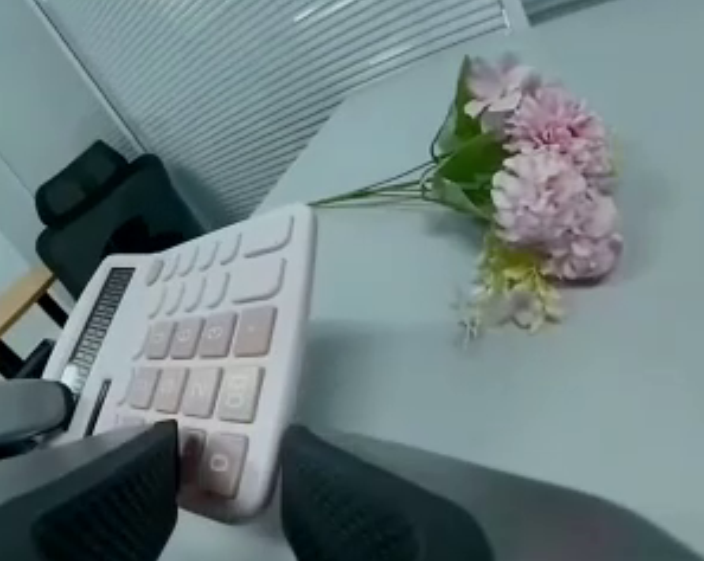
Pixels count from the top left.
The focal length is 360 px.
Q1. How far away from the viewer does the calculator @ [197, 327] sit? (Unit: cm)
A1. 12.7 centimetres.

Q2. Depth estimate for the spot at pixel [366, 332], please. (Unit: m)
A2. 0.234 metres.

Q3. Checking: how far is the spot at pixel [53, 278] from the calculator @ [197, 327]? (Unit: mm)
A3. 1311 millimetres.

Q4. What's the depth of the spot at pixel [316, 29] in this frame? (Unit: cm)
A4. 68.9 centimetres.

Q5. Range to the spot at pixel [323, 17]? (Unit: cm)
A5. 66.9 centimetres.

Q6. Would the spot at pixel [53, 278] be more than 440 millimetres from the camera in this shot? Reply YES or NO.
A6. YES.

